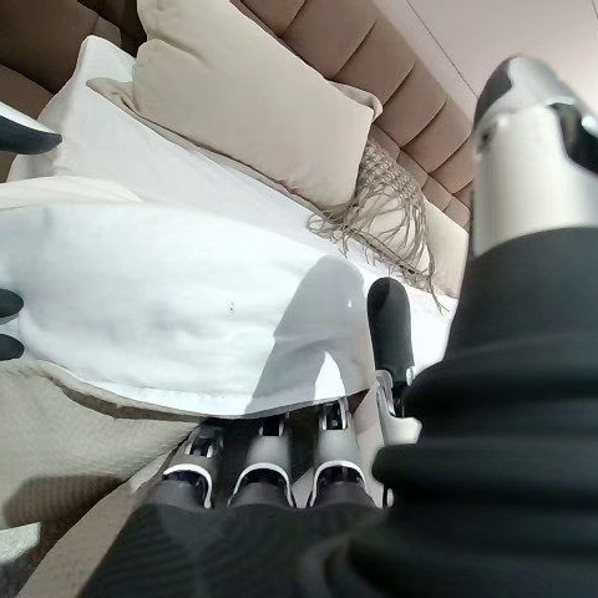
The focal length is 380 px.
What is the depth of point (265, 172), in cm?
85.2
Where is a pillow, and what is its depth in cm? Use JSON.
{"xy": [218, 81], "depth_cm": 73.5}
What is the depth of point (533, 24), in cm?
121.2
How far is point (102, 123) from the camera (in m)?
0.60
